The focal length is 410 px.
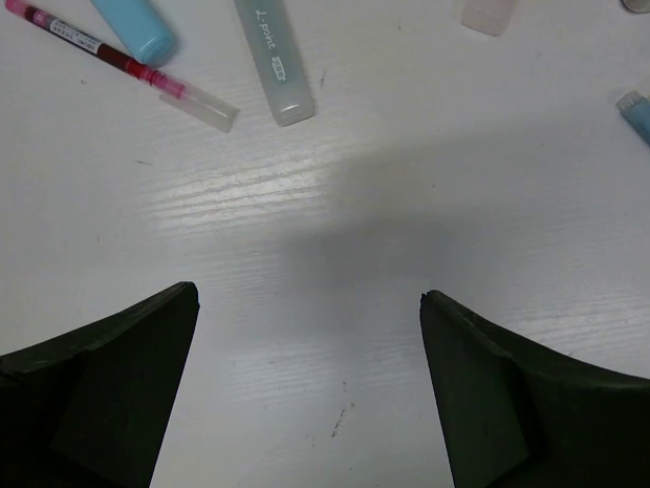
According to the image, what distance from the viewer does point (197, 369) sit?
0.858ft

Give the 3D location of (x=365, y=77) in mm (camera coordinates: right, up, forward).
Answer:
(23, 94, 232)

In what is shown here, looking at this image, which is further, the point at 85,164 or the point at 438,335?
the point at 85,164

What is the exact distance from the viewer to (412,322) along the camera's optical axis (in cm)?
25.1

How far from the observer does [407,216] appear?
0.242m

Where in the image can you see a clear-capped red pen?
(118, 59)

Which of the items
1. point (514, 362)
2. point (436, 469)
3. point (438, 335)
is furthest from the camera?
point (436, 469)

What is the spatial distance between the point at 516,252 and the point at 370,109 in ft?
0.390

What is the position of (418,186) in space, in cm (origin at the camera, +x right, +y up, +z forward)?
(5.4, 3.3, 23.9)

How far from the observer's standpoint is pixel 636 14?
22.1 centimetres

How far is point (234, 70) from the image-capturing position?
0.768 ft

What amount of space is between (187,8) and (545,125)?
0.212 metres

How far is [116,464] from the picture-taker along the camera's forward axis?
0.094 meters

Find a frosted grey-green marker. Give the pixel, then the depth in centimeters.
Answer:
[273,57], 23.0 centimeters

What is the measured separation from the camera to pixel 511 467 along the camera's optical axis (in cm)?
7.7

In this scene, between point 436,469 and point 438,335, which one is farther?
point 436,469

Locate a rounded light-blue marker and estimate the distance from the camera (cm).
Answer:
(134, 23), 21.7 cm

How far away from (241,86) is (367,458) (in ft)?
0.798

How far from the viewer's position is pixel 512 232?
240 millimetres

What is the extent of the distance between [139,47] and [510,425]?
9.41 inches
